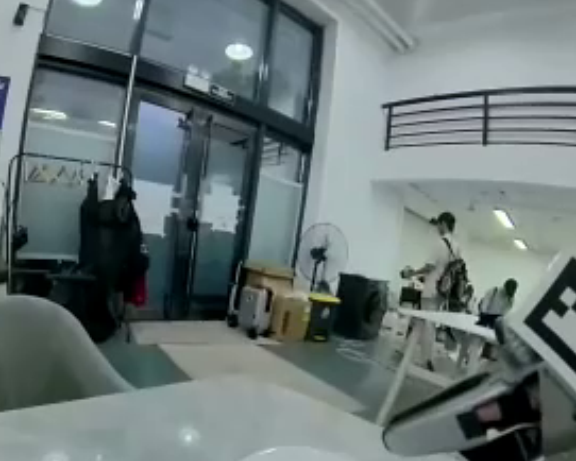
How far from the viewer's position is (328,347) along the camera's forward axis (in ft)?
11.250

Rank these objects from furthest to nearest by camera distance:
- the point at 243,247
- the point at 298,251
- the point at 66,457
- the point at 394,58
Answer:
the point at 394,58 > the point at 298,251 > the point at 243,247 > the point at 66,457

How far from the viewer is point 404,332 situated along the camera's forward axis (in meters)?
4.979

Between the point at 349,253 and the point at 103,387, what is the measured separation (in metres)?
4.681

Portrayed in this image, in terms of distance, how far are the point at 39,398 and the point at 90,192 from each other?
2294 mm

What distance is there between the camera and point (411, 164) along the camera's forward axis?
5076mm

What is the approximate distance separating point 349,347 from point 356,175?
2608 mm

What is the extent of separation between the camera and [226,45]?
12.746 ft

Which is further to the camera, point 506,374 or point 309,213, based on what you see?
point 309,213

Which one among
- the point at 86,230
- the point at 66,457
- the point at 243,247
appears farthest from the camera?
the point at 243,247

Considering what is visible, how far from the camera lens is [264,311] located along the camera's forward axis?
334.6 cm

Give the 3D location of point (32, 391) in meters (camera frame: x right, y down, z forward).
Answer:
(-0.474, 0.283, 0.422)

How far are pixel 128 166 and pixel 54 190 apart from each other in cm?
80.4

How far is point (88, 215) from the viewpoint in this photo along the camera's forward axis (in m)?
2.193

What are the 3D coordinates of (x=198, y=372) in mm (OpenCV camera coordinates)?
(-615, 1001, 2049)

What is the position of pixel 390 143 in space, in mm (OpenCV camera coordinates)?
(1669, -1446, 5490)

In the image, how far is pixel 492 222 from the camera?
5.929m

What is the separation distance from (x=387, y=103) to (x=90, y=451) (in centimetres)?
610.1

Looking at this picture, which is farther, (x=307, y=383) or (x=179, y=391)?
(x=307, y=383)

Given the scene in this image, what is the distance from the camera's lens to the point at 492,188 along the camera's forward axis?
4.482m

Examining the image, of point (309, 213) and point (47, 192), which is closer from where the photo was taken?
point (47, 192)

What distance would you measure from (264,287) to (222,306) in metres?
0.710

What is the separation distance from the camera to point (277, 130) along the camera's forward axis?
4.375 meters
